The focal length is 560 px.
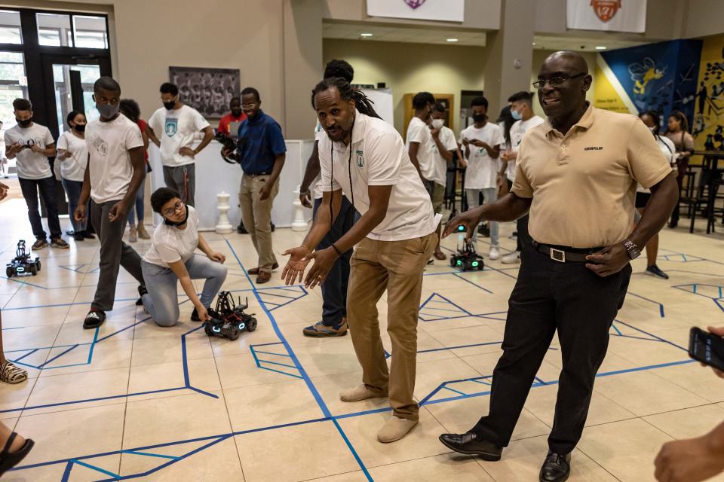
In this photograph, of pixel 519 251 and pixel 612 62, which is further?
pixel 612 62

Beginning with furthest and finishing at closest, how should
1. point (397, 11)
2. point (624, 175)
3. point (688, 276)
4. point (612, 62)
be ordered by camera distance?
point (612, 62) → point (397, 11) → point (688, 276) → point (624, 175)

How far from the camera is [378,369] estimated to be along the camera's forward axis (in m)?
3.12

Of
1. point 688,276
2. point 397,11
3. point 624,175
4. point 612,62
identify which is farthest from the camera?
point 612,62

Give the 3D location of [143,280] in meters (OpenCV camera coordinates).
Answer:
(-1.78, 0.32, 4.59)

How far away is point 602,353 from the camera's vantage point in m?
2.36

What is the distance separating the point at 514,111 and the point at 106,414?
4839mm

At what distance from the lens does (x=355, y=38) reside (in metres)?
12.6

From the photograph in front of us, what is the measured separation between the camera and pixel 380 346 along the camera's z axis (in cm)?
305

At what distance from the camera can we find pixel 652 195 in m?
2.15

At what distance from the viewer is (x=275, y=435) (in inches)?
110

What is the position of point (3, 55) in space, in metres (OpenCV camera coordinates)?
(-5.53, -2.86, 8.69)

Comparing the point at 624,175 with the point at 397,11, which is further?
the point at 397,11

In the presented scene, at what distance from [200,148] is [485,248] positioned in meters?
3.74

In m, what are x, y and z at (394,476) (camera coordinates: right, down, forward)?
(0.14, 1.04, 2.48)

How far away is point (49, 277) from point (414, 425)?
442 cm

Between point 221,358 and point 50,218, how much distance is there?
446 cm

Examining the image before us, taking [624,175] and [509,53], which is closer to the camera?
[624,175]

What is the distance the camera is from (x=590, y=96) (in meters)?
14.4

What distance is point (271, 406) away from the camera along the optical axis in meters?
3.10

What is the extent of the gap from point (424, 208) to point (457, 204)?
8.87m

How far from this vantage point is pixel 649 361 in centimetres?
373

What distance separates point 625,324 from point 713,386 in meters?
1.08
